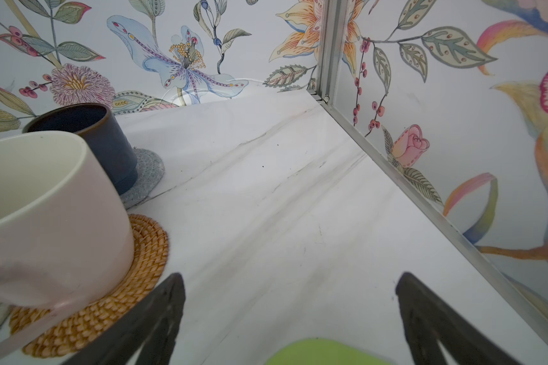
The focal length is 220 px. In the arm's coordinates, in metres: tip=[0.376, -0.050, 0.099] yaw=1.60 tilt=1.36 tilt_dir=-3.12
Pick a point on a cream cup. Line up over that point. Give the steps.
Cream cup: pixel (55, 220)
Where the gripper would land: (285, 345)
Offset right in the picture ≈ -0.117 m
Offset up in the picture ≈ 0.027 m
Picture right, in the arm's axes = (cos(yaw), sin(yaw)) = (cos(1.60), sin(1.60)) = (-0.029, 1.000)
Picture up, in the arm's axes = (-sin(yaw), cos(yaw)) = (-1.000, -0.029)
Move = offset right × picture right + offset up × picture up = -0.117 × (-0.029, 1.000) + 0.027 × (-1.000, -0.029) = (-0.024, -0.118) m
New position = tip + move = (0.376, -0.050) + (-0.024, -0.118) = (0.352, -0.168) m
Length of the move = √((-0.024)² + (-0.118)²) = 0.120 m
Lined up before the move (within 0.02 m)? 0.120 ≥ 0.02, so no
